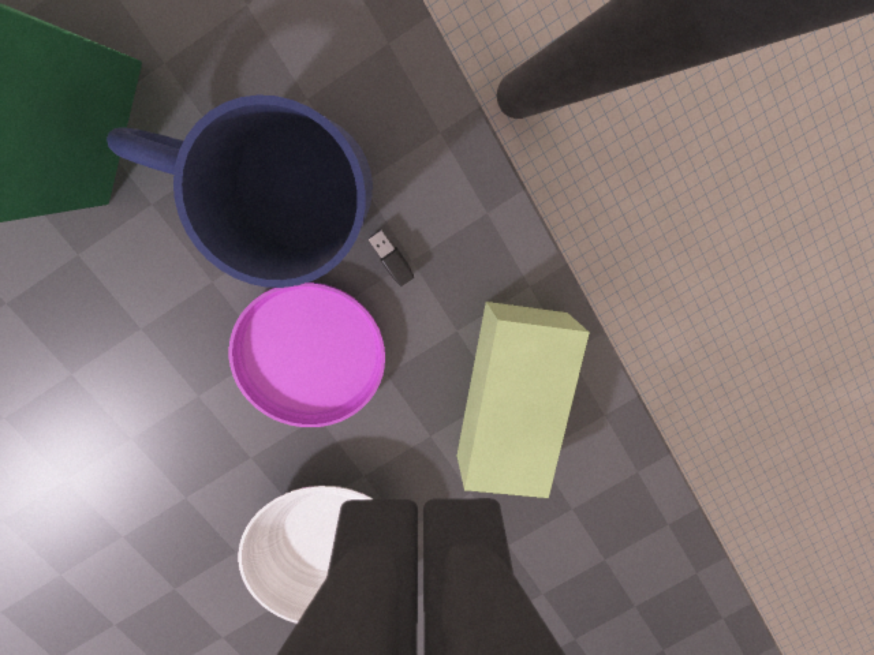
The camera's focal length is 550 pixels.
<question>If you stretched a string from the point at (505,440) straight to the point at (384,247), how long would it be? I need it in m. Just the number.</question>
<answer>0.12</answer>
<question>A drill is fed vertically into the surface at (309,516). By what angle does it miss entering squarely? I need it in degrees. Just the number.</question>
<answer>0</answer>
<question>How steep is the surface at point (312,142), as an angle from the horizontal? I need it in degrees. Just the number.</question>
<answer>0</answer>
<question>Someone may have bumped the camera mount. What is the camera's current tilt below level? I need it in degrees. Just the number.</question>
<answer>72</answer>
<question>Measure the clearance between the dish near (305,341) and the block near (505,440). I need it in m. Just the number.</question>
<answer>0.05</answer>
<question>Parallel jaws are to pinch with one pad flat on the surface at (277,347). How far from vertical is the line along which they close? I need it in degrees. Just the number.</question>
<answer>0</answer>
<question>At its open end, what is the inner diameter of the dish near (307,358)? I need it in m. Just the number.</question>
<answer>0.08</answer>
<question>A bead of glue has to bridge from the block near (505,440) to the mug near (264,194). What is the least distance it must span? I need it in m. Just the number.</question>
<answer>0.08</answer>
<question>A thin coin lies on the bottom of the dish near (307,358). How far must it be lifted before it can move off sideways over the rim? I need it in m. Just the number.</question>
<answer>0.01</answer>
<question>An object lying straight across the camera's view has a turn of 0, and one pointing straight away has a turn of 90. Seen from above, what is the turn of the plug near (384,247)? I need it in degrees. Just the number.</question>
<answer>56</answer>
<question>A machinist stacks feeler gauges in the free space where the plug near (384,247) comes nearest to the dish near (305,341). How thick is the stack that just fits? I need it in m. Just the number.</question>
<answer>0.02</answer>
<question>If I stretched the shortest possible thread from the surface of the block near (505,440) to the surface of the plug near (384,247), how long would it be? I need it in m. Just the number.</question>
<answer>0.04</answer>
